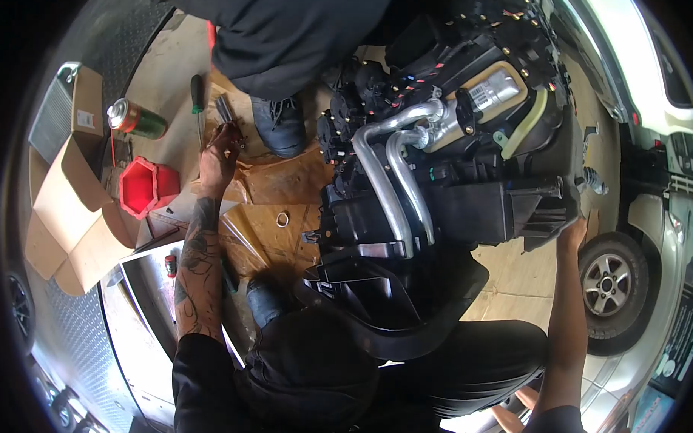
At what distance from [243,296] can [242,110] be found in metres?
0.480

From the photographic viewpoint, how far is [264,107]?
443 mm

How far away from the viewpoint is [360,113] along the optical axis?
0.295m

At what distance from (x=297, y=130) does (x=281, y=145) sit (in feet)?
0.155

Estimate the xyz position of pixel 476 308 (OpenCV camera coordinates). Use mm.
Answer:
(536, 378, 794)

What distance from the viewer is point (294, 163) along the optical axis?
0.545 m

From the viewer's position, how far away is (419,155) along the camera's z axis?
0.289 m

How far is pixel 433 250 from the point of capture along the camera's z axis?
0.241 meters

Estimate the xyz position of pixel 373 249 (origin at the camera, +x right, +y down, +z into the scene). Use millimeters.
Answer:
(27, 33, 227)

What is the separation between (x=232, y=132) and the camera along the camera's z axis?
0.479m

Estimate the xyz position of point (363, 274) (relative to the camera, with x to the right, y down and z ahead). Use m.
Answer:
(0.016, 0.055, 0.216)

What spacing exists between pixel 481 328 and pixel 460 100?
14.02 inches

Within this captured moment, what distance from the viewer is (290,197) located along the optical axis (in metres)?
0.558

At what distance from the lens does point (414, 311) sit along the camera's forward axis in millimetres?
174

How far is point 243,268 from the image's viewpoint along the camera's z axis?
550 millimetres
